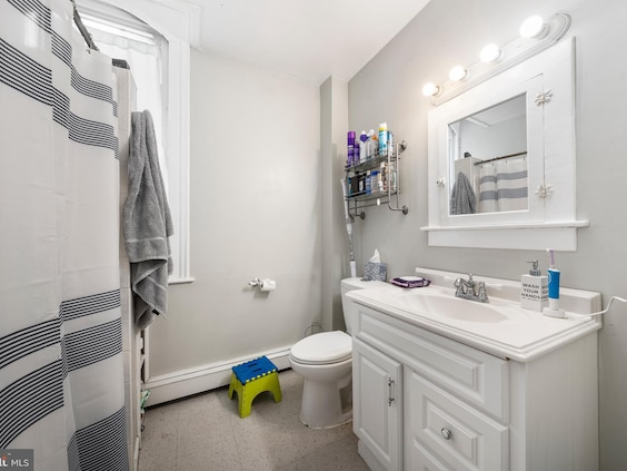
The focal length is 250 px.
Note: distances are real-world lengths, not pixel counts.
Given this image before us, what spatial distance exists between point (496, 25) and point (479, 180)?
2.29 ft

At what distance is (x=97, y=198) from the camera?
2.64ft

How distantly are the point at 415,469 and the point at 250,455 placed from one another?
79cm

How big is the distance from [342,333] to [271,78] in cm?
199

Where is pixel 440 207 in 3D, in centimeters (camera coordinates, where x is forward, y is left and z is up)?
(140, -70, 15)

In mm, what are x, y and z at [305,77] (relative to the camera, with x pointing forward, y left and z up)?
(2096, 69, 1313)

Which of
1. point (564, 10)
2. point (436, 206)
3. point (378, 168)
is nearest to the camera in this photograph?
point (564, 10)

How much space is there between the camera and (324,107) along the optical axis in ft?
7.09

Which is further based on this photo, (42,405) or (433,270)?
(433,270)

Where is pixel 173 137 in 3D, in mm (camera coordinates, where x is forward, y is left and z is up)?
(1669, 926, 650)

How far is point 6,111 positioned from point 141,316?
908 millimetres

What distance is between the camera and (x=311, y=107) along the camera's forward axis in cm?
216

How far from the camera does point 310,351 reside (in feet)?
4.72

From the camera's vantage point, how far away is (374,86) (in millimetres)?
1863

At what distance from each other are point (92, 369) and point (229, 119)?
1.65 meters

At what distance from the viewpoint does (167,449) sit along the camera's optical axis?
4.20 ft

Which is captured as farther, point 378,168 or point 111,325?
point 378,168

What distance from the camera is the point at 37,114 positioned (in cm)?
54

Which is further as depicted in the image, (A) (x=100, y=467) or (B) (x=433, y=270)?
(B) (x=433, y=270)

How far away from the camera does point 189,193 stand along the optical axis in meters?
1.71

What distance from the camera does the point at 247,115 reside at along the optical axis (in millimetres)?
1899

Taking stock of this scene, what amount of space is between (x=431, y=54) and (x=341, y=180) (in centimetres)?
94

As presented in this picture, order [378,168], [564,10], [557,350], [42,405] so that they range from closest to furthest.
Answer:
1. [42,405]
2. [557,350]
3. [564,10]
4. [378,168]
